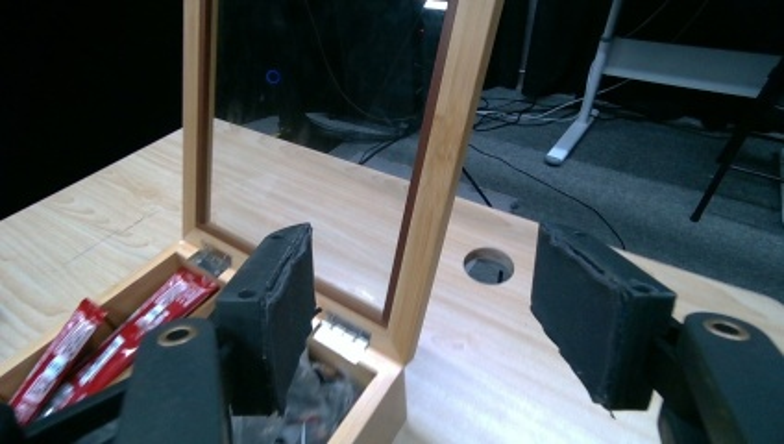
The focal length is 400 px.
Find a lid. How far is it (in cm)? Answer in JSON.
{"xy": [278, 139], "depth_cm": 28.3}
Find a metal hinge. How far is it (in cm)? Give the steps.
Location: (339, 335)
Endpoints: (320, 322), (364, 350)
Span in the image = sqrt((364 - 320)^2 + (350 - 322)^2) = 52 px
Real span: about 3.6 cm
Depth = focal length * real span / span in the image = 400 * 3.6 / 52 = 27.7 cm
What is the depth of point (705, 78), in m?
1.51
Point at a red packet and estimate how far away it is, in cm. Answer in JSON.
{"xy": [56, 363], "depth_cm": 26.3}
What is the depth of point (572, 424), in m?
0.29
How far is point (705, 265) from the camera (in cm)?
120.7
